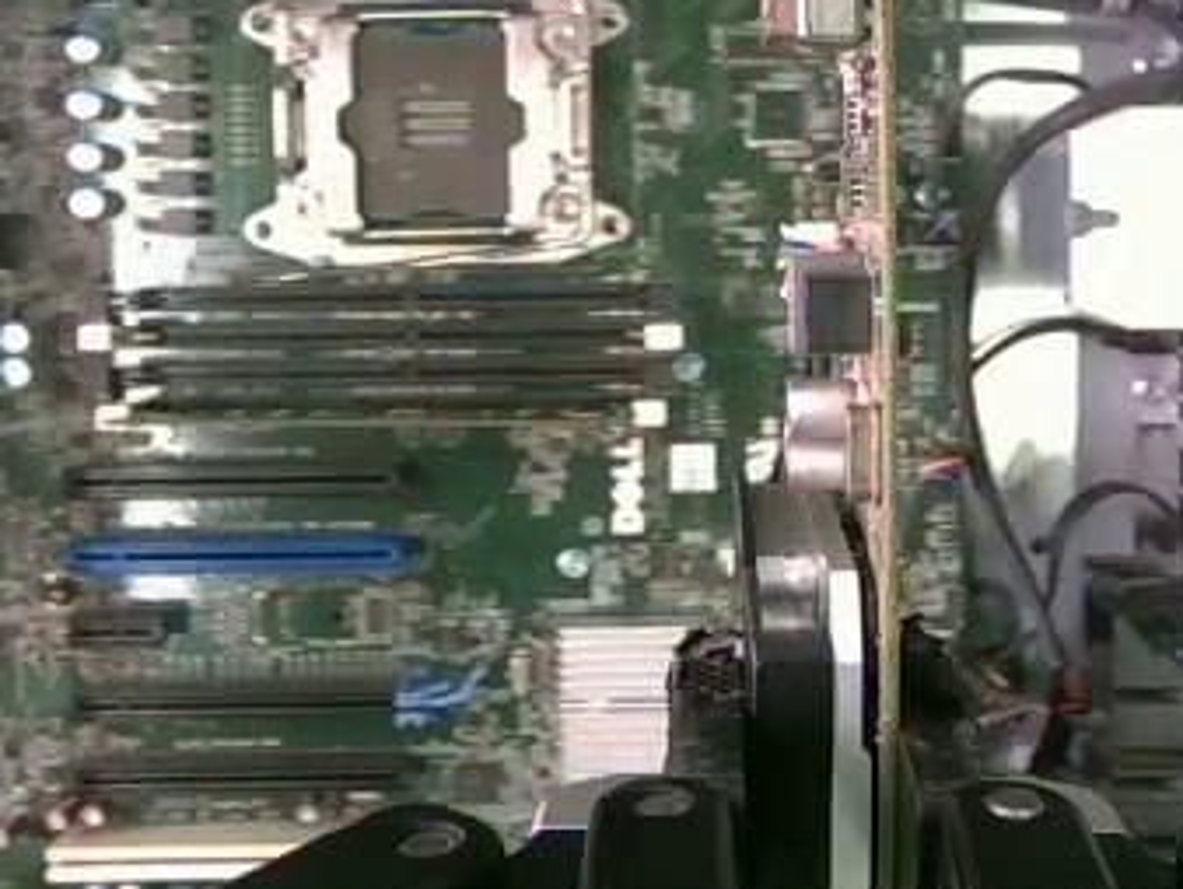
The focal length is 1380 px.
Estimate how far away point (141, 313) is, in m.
0.37
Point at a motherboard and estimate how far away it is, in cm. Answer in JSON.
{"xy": [362, 250], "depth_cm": 37.2}
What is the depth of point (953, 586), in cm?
38.4
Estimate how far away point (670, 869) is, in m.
0.10
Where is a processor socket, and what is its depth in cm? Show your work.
Position in the image: (432, 103)
Edges: (276, 126), (591, 121)
Apparent size = sqrt((591 - 276)^2 + (126 - 121)^2) = 315 px
Real size: about 8.4 cm
Distance = focal length * real size / apparent size = 1380 * 8.4 / 315 = 36.8 cm
